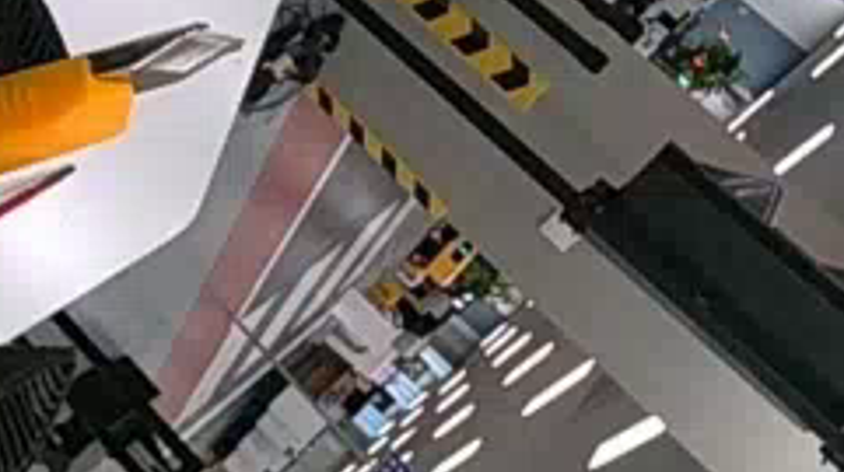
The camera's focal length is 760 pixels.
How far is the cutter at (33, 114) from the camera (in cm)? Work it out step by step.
Actual size ~ 1.8 cm
Edge pixels: (22, 75), (47, 158)
Apparent size = sqrt((47 - 22)**2 + (158 - 75)**2) = 87 px
Distance from the camera = focal length * actual size / apparent size = 760 * 1.8 / 87 = 15.7 cm
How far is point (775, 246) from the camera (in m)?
1.690
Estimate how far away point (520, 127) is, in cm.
267.8
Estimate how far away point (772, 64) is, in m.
11.062
